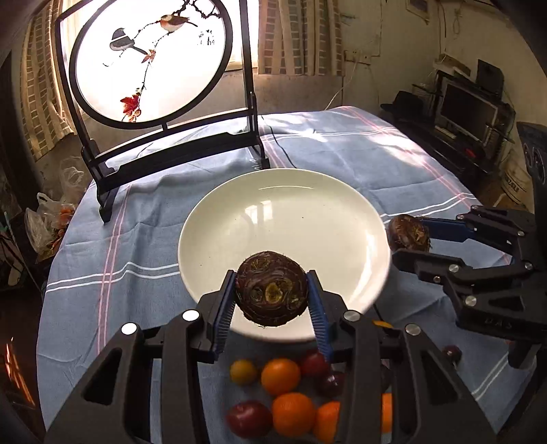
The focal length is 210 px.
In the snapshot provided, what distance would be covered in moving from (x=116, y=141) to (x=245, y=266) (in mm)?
1192

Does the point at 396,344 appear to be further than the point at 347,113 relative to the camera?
No

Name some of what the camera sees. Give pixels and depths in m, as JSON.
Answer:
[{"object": "framed screen", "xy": [154, 68], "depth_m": 0.240}, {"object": "loose fruits", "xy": [280, 376], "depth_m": 0.140}, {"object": "plate", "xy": [284, 219], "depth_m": 0.293}]

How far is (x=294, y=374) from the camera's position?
0.471 feet

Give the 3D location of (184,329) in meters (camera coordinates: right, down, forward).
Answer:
(-0.032, 0.039, 0.067)

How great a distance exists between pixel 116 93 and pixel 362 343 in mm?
434

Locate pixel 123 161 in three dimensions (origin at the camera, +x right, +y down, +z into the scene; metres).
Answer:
(-0.405, -0.175, 0.457)

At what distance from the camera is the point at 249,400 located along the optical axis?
14.3cm

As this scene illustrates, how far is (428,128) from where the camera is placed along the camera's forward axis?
807mm

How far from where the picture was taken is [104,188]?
13.02 inches

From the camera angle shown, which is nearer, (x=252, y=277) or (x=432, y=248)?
(x=252, y=277)

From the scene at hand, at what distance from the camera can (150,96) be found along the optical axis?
0.27m

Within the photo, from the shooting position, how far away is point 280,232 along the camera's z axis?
27.6 centimetres

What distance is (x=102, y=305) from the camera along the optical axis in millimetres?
202

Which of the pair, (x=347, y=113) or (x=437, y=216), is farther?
(x=347, y=113)

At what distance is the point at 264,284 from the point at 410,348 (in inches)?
2.93

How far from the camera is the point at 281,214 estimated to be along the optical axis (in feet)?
0.98

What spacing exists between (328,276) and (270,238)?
0.09 m
